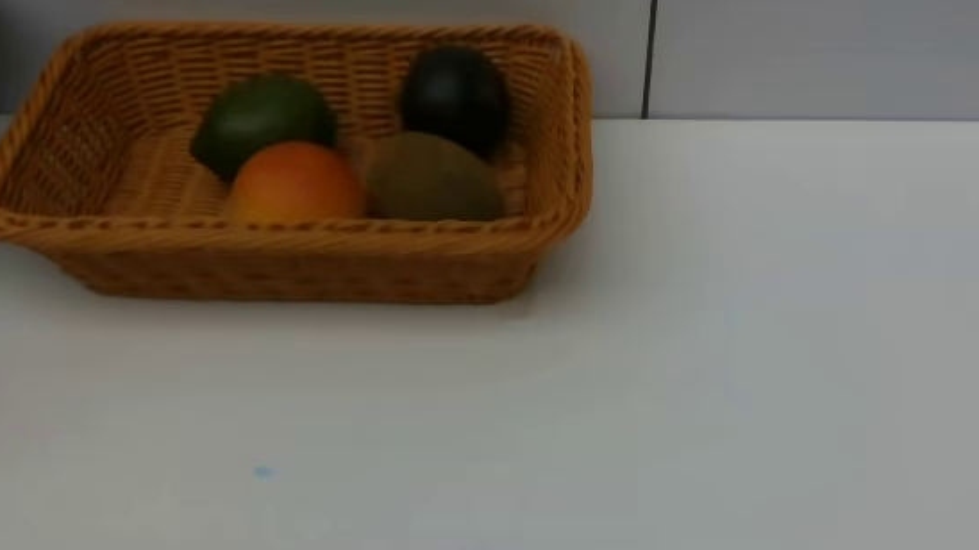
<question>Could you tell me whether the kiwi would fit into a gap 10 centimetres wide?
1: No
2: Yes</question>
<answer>2</answer>
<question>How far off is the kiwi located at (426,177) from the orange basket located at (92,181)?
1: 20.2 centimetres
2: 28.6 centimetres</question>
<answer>1</answer>
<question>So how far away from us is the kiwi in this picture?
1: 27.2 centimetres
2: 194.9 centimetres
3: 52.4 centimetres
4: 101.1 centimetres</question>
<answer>3</answer>
